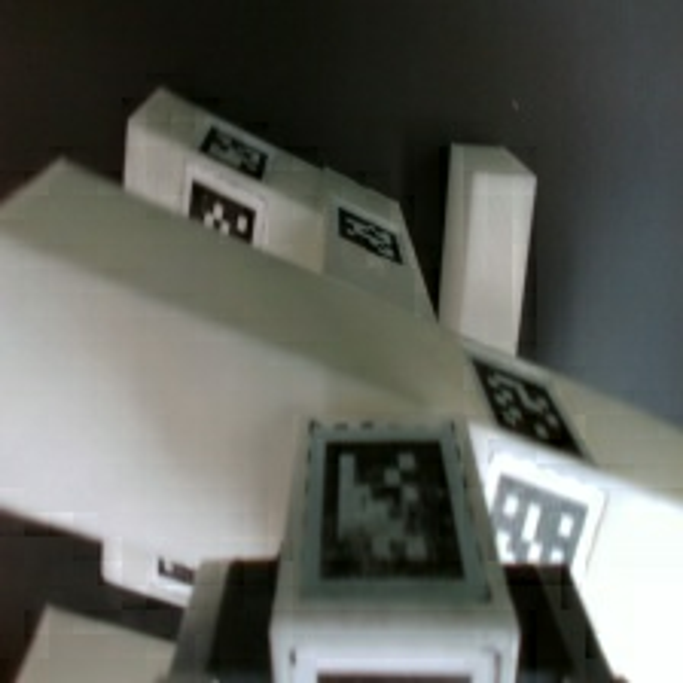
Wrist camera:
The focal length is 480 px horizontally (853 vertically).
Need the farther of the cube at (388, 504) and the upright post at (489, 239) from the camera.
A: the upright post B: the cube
A: the upright post
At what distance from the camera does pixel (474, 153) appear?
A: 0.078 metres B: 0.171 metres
B: 0.171 metres
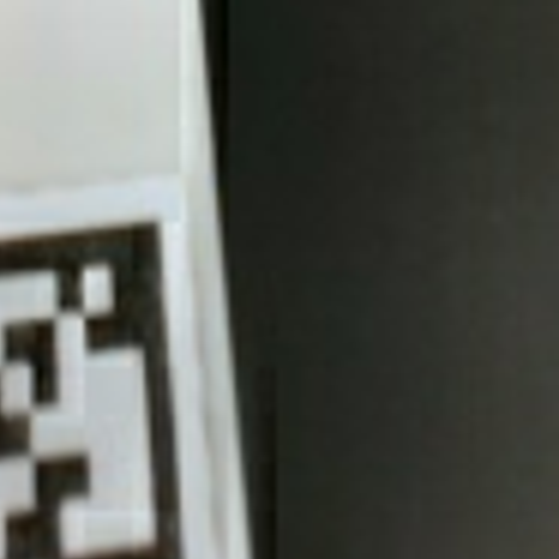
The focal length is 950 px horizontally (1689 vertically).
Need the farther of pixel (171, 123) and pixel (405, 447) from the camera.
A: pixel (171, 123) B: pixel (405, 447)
B: pixel (405, 447)
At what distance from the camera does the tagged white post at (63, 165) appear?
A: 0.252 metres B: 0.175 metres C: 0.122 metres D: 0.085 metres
D: 0.085 metres
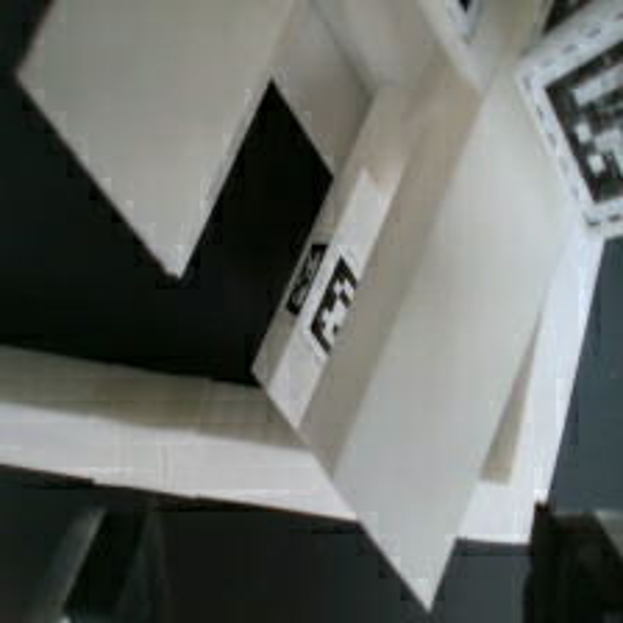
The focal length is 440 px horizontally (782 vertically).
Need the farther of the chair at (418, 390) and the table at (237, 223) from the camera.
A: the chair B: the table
B: the table
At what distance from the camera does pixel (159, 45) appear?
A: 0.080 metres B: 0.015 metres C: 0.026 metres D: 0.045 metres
A: 0.080 metres
